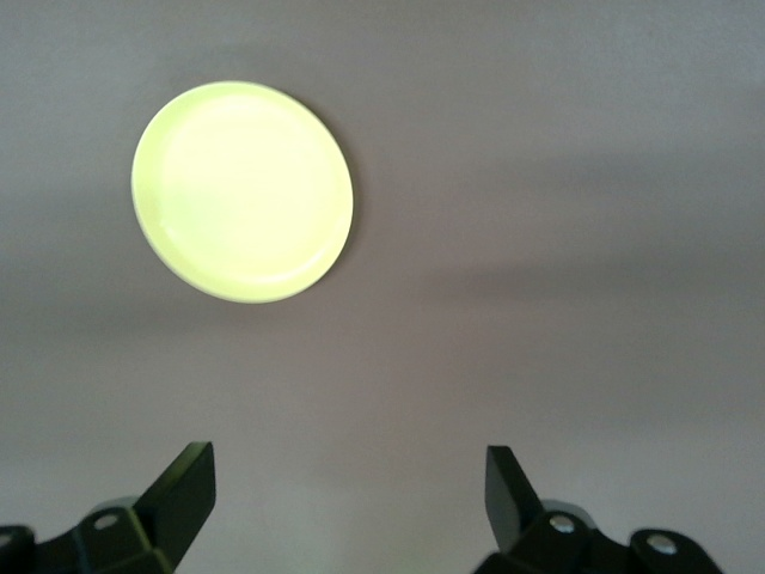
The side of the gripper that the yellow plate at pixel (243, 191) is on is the left.
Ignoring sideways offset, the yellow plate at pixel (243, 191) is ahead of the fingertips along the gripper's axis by 252 mm.
